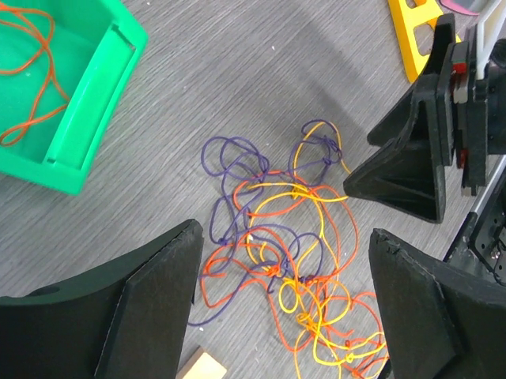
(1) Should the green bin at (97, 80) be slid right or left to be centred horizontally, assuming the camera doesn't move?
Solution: Right.
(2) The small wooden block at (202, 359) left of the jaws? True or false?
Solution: True.
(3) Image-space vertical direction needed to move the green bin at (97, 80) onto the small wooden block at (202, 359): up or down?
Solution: Down.
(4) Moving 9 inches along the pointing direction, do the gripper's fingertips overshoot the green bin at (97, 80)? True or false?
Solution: True.
